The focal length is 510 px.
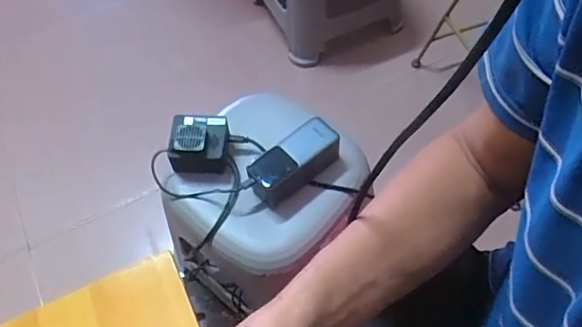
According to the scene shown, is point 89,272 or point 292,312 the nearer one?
point 292,312

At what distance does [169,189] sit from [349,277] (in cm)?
42.4

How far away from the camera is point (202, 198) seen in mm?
700

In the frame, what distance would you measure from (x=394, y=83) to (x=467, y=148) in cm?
79.8

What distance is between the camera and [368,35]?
1231 mm

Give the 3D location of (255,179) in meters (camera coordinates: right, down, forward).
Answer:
(-0.047, 0.022, 0.681)

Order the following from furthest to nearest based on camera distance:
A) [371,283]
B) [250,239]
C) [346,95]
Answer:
[346,95] > [250,239] > [371,283]

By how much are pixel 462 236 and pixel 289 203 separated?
1.092 ft

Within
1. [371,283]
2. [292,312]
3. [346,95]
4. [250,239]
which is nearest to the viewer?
[292,312]

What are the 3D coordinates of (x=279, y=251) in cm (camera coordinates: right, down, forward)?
(-1.5, 11.7, 67.2)

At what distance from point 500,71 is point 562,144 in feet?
0.232

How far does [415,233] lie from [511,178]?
0.094 m

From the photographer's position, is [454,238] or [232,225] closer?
[454,238]

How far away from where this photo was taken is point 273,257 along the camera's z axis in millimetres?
671

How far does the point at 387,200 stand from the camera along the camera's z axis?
1.265 ft

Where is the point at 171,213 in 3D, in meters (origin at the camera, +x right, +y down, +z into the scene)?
(-0.177, 0.073, 0.749)

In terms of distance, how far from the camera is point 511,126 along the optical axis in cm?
35.6

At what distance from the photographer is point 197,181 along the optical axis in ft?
2.363

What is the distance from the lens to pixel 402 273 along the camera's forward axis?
0.378m

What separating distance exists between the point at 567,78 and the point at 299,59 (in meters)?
0.945

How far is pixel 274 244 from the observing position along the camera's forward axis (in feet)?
2.210

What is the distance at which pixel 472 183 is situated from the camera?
15.69 inches

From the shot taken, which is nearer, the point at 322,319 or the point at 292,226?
the point at 322,319
